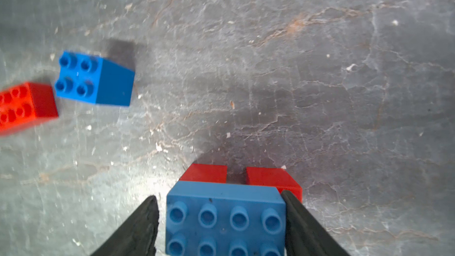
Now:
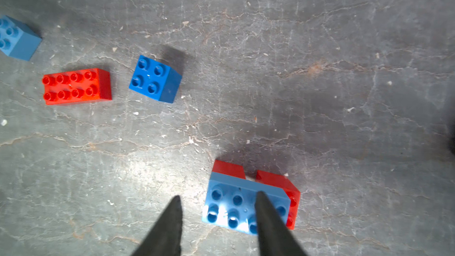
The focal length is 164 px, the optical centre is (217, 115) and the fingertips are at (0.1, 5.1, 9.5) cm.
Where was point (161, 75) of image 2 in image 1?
[90, 70]
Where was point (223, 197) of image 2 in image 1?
[187, 215]
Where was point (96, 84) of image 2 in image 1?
[28, 101]
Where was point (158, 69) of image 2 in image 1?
[86, 63]
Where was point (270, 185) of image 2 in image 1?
[260, 185]
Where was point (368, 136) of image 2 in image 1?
[381, 96]
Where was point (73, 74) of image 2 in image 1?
[0, 95]
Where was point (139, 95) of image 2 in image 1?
[89, 105]
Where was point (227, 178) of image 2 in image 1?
[195, 187]
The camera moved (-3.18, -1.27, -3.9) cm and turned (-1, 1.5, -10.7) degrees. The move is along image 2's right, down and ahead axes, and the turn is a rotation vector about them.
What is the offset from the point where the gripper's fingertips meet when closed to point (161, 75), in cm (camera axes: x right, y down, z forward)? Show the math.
Match in image 1: (90, 70)
Lens distortion: small
Corrected for the turn = (90, 70) rotated by (1, -1.5, 10.7) degrees = (93, 42)
Disparity in x = 93 − 161 = -68 px
Pixels from centre = 93 − 217 = -124 px
Depth = (focal length × move right − pixels from centre × move ahead) ÷ disparity = (164 × (-3.18) − (-124) × (-3.9)) ÷ (-68) = (-521.52 − 483.6) ÷ (-68) = -1005.12 ÷ (-68) = 14.8 cm
Right of the camera ≈ -5.1 cm
Down from the camera ≈ -3.4 cm
From the fingertips = (right, down, depth) − fingertips = (-5.1, -3.4, 14.8) − (0.1, 5.1, 9.5) = (-5.2, -8.5, 5.3) cm
Between the fingers? no
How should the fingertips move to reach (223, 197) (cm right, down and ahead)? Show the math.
Match in image 1: (187, 215)
Lens distortion: small
Corrected for the turn = (187, 215) rotated by (1, -1.5, 10.7) degrees = (165, 204)
Disparity in x = 165 − 223 = -58 px
Pixels from centre = 165 − 217 = -52 px
Depth = (focal length × move right − pixels from centre × move ahead) ÷ disparity = (164 × (-3.18) − (-52) × (-3.9)) ÷ (-58) = (-521.52 − 202.8) ÷ (-58) = -724.32 ÷ (-58) = 12.5 cm
Right of the camera ≈ 0.5 cm
Down from the camera ≈ 5.8 cm
From the fingertips = (right, down, depth) − fingertips = (0.5, 5.8, 12.5) − (0.1, 5.1, 9.5) = (0.4, 0.7, 3.0) cm
Between the fingers? no
